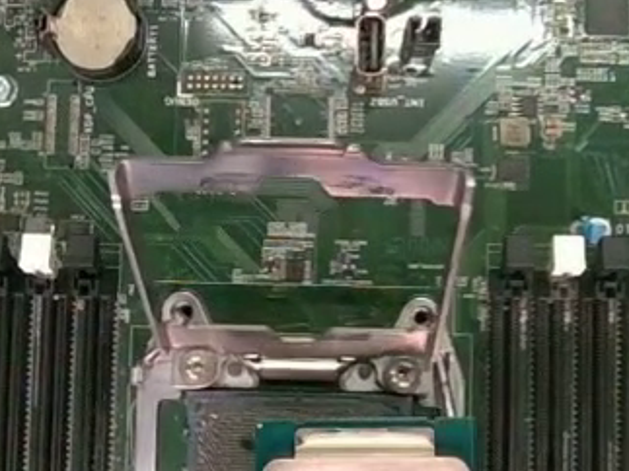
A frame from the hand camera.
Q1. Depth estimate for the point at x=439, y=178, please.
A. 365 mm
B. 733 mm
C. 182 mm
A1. C.

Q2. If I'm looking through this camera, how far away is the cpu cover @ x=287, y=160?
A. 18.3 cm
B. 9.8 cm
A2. A.

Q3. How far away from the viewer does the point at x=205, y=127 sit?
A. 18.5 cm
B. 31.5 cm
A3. A.

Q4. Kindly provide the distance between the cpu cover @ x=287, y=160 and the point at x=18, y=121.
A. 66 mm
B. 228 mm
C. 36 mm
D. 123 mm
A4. A.

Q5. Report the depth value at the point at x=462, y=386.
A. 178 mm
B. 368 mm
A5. A.

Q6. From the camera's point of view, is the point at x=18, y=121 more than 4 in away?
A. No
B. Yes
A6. B.

